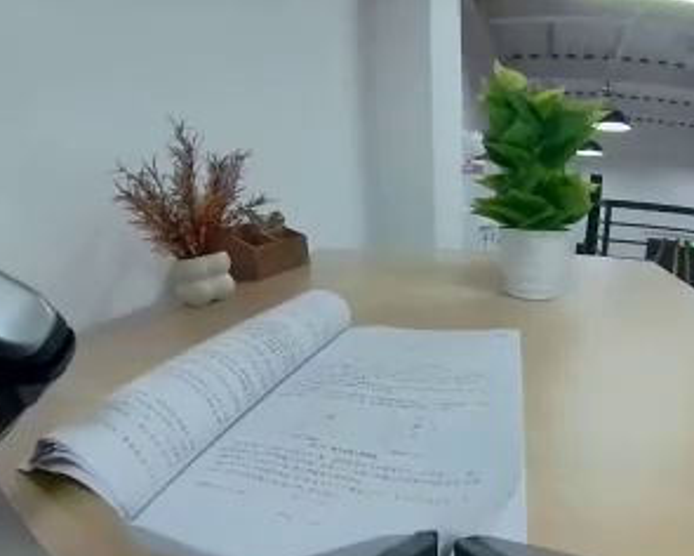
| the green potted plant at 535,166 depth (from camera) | 0.393 meters |
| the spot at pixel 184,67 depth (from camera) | 0.776 meters |
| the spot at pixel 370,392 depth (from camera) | 0.232 meters |
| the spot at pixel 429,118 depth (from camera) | 1.444 meters |
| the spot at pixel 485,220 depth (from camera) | 2.197 meters |
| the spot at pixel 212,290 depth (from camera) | 0.621 meters |
